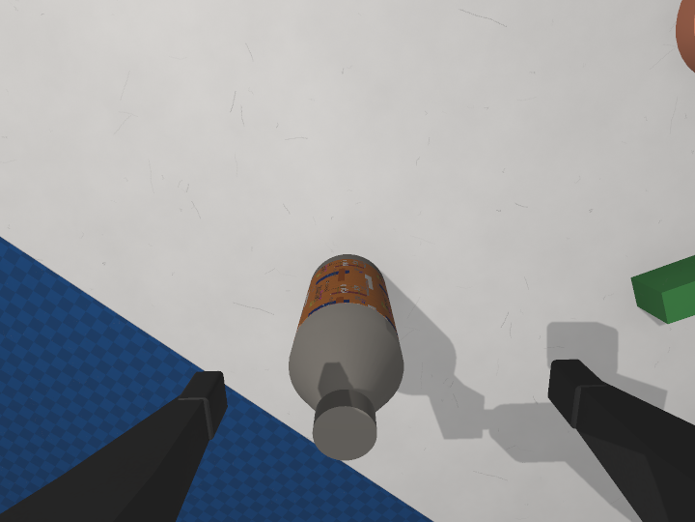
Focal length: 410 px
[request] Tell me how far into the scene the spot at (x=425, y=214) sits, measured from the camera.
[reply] 34.7 centimetres.
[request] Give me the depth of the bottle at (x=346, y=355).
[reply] 21.5 centimetres.
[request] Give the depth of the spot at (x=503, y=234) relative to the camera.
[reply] 35.1 centimetres.
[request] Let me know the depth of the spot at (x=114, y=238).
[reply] 35.5 centimetres.
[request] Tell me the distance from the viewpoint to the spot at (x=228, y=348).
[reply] 38.4 centimetres.
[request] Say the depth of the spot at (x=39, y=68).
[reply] 31.7 centimetres.
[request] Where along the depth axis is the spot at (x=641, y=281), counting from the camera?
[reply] 34.9 centimetres.
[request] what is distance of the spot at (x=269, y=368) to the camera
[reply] 39.0 centimetres.
